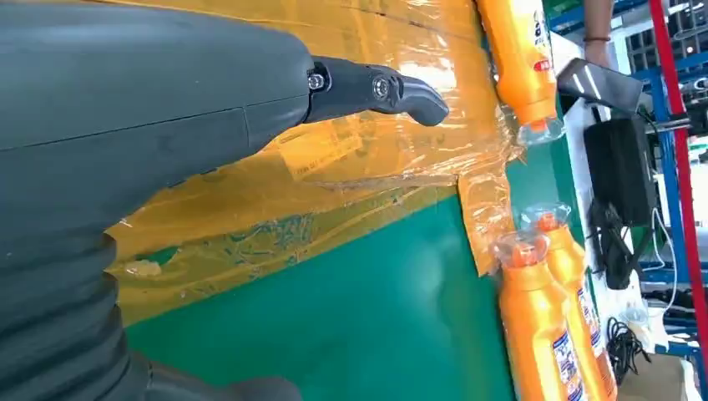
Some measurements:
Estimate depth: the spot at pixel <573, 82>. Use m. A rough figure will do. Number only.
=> 0.63
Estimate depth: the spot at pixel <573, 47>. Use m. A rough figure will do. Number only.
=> 0.72
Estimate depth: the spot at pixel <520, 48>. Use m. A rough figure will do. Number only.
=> 0.41
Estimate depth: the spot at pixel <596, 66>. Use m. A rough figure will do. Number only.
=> 0.65
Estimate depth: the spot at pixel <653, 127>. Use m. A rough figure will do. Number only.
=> 1.34
